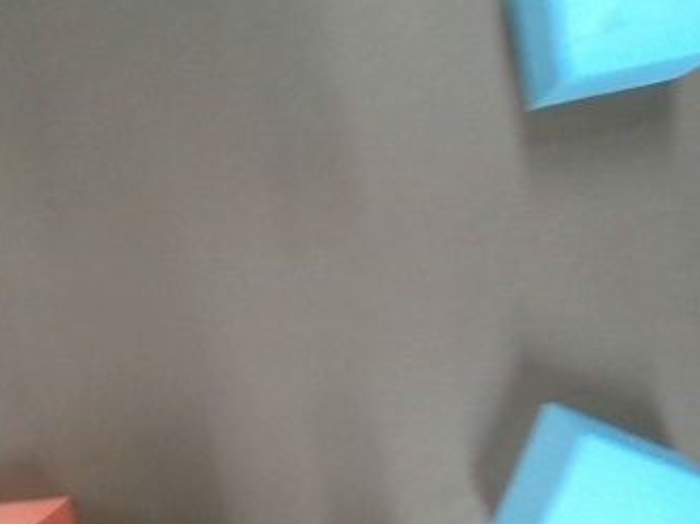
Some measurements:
At what distance from the camera does pixel (280, 271) appear?
[A] 16.6 cm
[B] 36.1 cm
[B]
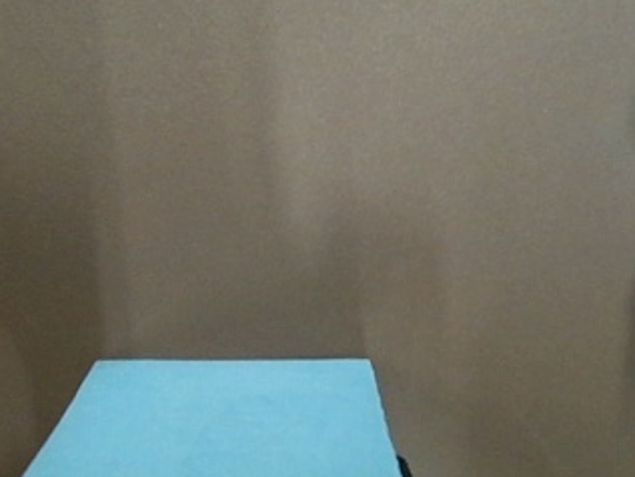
At what distance from the camera does pixel (427, 269) appear?
[A] 54.4 cm
[B] 17.1 cm
[C] 9.5 cm
[D] 30.5 cm
[B]
